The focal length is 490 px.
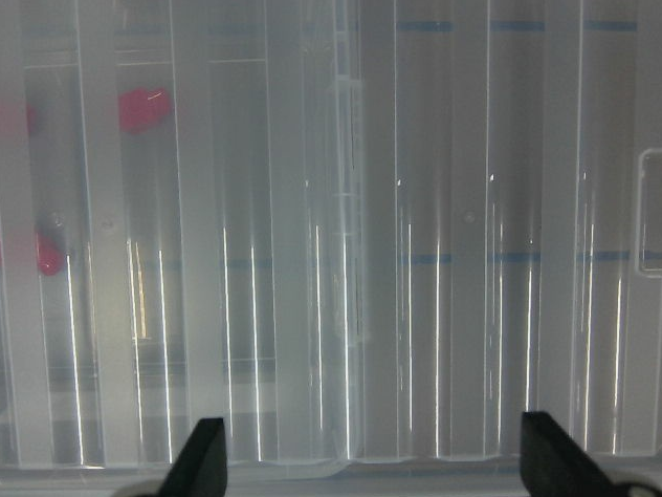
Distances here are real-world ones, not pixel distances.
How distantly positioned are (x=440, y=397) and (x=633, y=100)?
0.378 metres

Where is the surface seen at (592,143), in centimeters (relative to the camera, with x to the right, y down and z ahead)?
(27.7, -11.2, 51.5)

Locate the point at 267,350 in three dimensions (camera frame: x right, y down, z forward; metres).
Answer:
(-0.067, 0.109, 0.518)

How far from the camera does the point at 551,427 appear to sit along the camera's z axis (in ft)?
0.432

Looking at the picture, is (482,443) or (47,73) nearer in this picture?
(47,73)

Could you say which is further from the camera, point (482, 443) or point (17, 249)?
point (482, 443)

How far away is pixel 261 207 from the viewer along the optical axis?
1.657 ft

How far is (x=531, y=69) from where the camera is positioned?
506mm

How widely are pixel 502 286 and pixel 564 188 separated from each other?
0.123 meters

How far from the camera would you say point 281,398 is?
0.523m

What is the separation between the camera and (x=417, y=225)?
0.516 metres

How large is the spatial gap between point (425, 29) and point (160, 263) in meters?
0.364

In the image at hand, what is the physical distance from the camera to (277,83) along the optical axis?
1.623 feet

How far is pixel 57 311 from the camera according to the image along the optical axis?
0.507 meters

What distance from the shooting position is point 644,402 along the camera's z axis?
0.541m

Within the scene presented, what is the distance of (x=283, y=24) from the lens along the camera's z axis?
0.490 m

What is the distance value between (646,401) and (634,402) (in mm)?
15

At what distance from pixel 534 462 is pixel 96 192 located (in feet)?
1.582

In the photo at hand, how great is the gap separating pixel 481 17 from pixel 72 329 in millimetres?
532

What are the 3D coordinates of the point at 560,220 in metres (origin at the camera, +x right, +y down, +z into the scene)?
(0.247, -0.030, 0.521)

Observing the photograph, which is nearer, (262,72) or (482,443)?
(262,72)
